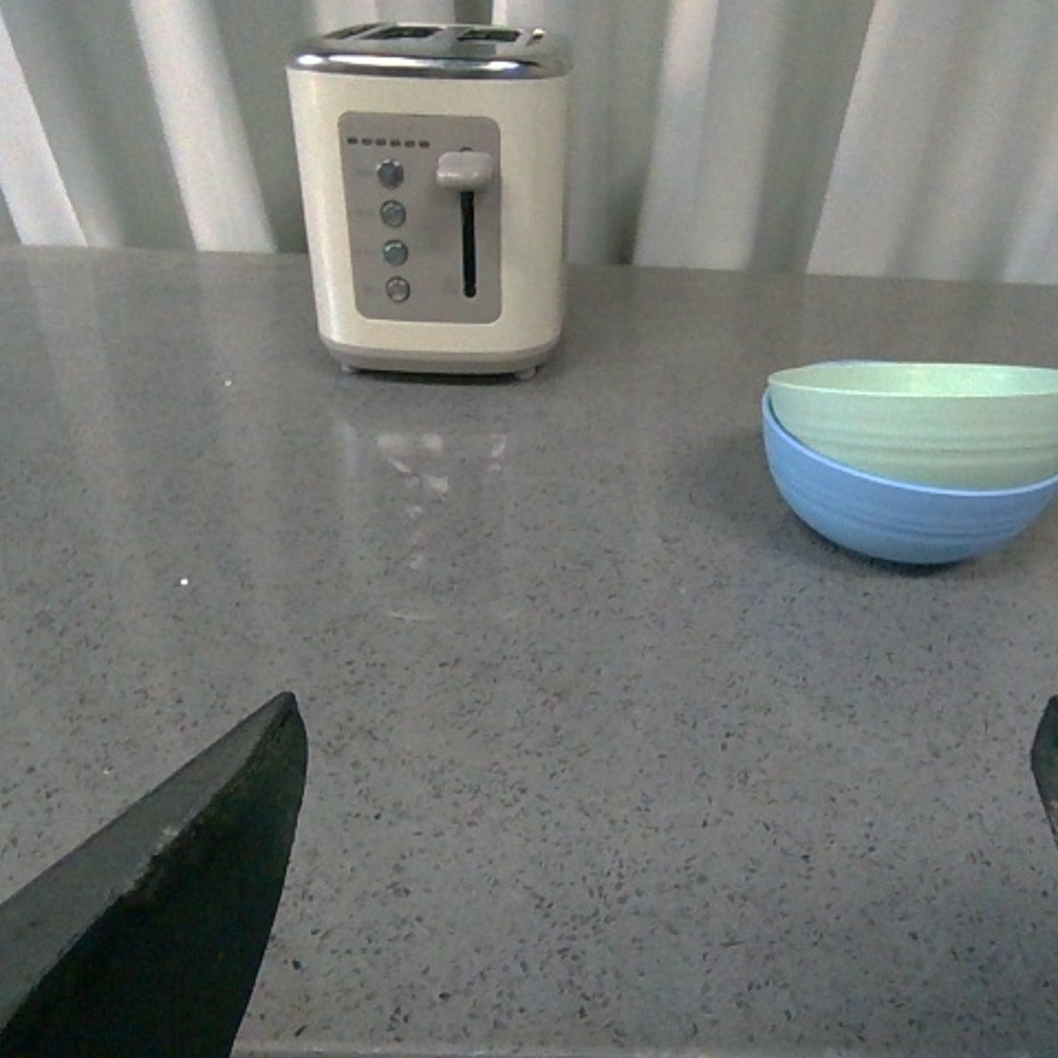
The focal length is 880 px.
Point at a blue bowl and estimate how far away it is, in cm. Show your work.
Position in the image: (889, 519)
Endpoints: (770, 465), (1034, 518)
Apparent size = √((1034 - 770)² + (518 - 465)²) = 269 px
Real size ≈ 11.1 cm
Depth = focal length × real size / apparent size = 880 × 11.1 / 269 = 36.3 cm
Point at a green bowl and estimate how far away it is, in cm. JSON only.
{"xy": [926, 424], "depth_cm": 34.0}
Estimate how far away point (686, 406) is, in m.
0.54
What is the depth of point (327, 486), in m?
0.44
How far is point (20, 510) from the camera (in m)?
0.41
